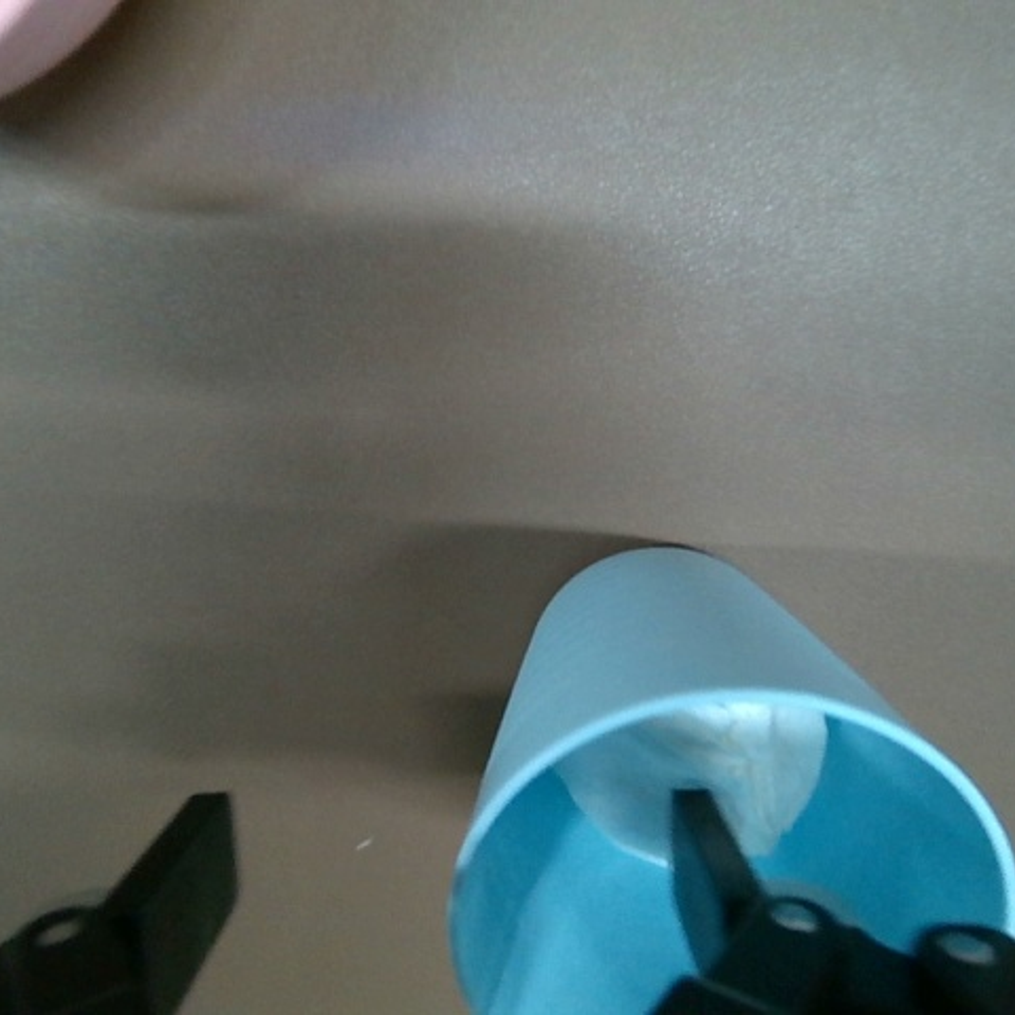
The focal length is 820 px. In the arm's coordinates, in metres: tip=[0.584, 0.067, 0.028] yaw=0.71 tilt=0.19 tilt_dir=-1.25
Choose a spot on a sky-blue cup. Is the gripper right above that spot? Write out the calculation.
Sky-blue cup: pixel (567, 929)
Spot straight below the gripper: (472, 716)
Error right in the image ~ 0.023 m
Error up in the image ~ -0.013 m
Image right, in the arm's axes = (cos(yaw), sin(yaw)) = (cos(0.71), sin(0.71)) = (0.758, 0.652)
Image up, in the arm's axes = (-sin(yaw), cos(yaw)) = (-0.652, 0.758)
Move = error right * image right + error up * image up = 0.023 * (0.758, 0.652) + (-0.013) * (-0.652, 0.758) = (0.026, 0.005) m
Target = tip + move = (0.584, 0.067) + (0.026, 0.005) = (0.610, 0.072) m
Distance to move = sqrt(0.026**2 + 0.005**2) = 0.026 m
Lined up (within 0.02 m)? 0.026 >= 0.02, so no
